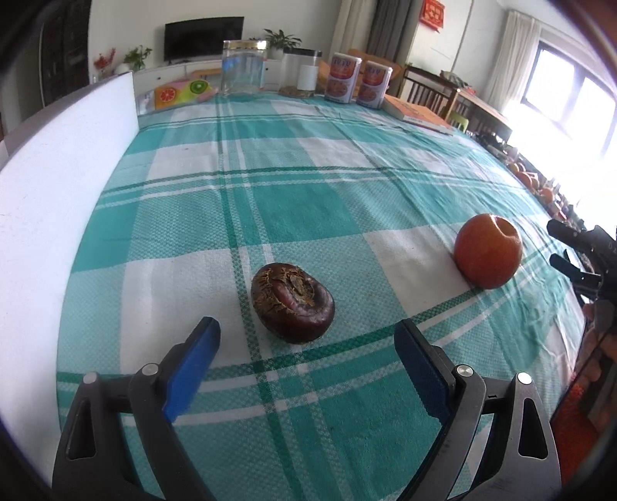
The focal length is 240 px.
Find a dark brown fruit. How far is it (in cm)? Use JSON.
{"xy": [292, 303], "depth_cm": 10.9}
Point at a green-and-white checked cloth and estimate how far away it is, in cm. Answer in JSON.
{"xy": [309, 185], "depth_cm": 21.5}
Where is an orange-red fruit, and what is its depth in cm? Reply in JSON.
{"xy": [488, 251], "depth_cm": 14.5}
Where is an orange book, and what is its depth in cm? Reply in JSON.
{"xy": [418, 114], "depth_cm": 48.7}
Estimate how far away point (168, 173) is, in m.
0.197
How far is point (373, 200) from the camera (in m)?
0.218
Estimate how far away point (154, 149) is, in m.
0.225
